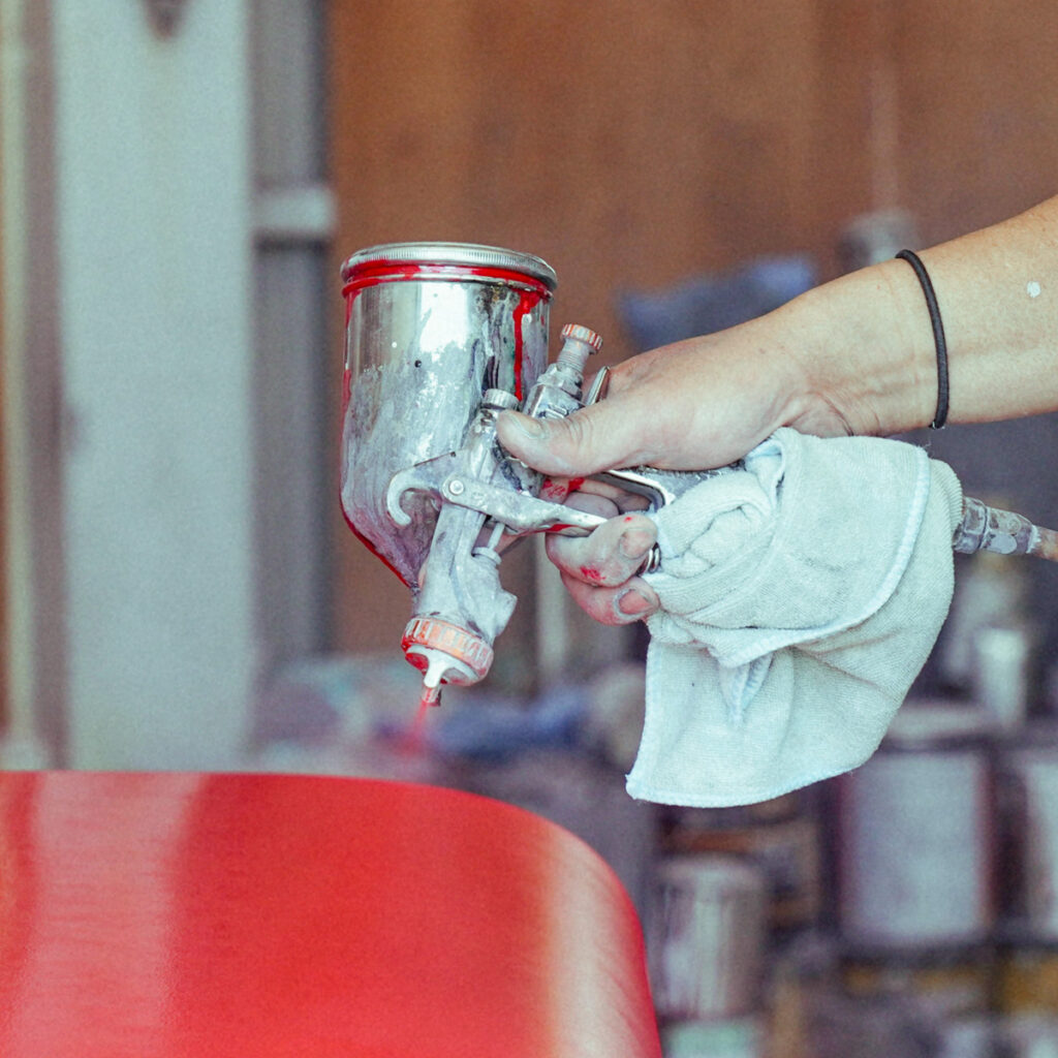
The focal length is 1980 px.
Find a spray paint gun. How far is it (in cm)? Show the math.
Position in the image: (446, 434)
Endpoints: (453, 244), (463, 681)
Apparent size = sqrt((463 - 453)^2 + (681 - 244)^2) = 437 px
Actual size ≈ 20.4 cm
Distance = focal length * actual size / apparent size = 1980 * 20.4 / 437 = 92.4 cm
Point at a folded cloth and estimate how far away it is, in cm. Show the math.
Position in the image: (792, 616)
Endpoints: (675, 803), (897, 441)
Apparent size = sqrt((897 - 675)^2 + (803 - 441)^2) = 425 px
Actual size ≈ 20.4 cm
Distance = focal length * actual size / apparent size = 1980 * 20.4 / 425 = 95.0 cm
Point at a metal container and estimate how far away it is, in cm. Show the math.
Position in the image: (430, 366)
Endpoints: (363, 537), (477, 246)
Apparent size = sqrt((477 - 363)^2 + (537 - 246)^2) = 313 px
Actual size ≈ 14.6 cm
Distance = focal length * actual size / apparent size = 1980 * 14.6 / 313 = 92.4 cm
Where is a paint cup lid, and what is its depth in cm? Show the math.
Position in the image: (449, 259)
Endpoints: (352, 255), (554, 270)
Apparent size = sqrt((554 - 352)^2 + (270 - 255)^2) = 203 px
Actual size ≈ 9.3 cm
Distance = focal length * actual size / apparent size = 1980 * 9.3 / 203 = 90.7 cm
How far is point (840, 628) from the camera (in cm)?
94.4
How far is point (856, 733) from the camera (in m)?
0.997
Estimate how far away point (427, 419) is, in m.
0.918
